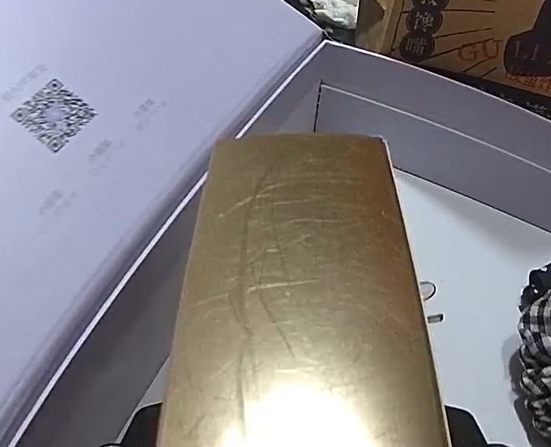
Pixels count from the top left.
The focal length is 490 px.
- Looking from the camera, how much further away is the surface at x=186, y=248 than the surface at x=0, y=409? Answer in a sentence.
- Seen from the camera, the surface at x=186, y=248 lies further off than the surface at x=0, y=409 by about 5.3 centimetres.
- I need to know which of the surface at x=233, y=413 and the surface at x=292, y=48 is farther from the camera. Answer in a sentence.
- Given the surface at x=233, y=413 and the surface at x=292, y=48, the farther one from the lens is the surface at x=292, y=48.
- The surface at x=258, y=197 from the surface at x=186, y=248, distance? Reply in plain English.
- Straight-line distance, the surface at x=258, y=197 to the surface at x=186, y=248: 3.9 centimetres.
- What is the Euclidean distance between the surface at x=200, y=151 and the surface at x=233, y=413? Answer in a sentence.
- The distance separating the surface at x=200, y=151 and the surface at x=233, y=413 is roughly 8.4 centimetres.
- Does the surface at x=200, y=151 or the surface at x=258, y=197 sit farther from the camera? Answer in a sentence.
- In this photo, of the surface at x=200, y=151 and the surface at x=258, y=197, the more distant one is the surface at x=200, y=151.
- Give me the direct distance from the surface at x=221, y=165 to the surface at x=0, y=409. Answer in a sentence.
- As the crow flies, the surface at x=221, y=165 to the surface at x=0, y=409 is 8.3 centimetres.
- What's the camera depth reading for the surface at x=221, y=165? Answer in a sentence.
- From where the picture was taken, the surface at x=221, y=165 is about 12.8 centimetres away.
